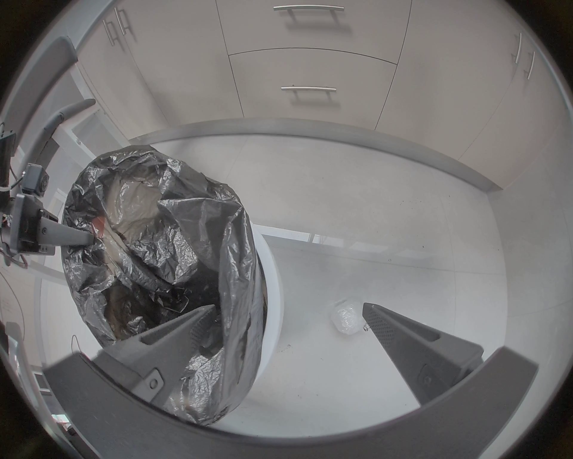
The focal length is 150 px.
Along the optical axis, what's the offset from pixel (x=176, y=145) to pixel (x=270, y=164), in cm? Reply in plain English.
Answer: Something like -12.1 cm.
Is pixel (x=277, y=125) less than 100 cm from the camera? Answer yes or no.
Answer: Yes.
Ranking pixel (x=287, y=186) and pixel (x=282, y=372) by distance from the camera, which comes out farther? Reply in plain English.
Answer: That would be pixel (x=287, y=186).
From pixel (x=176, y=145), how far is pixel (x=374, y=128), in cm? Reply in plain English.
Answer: roughly 89.4 cm
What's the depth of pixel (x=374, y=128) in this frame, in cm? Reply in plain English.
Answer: I'd estimate 40.6 cm.
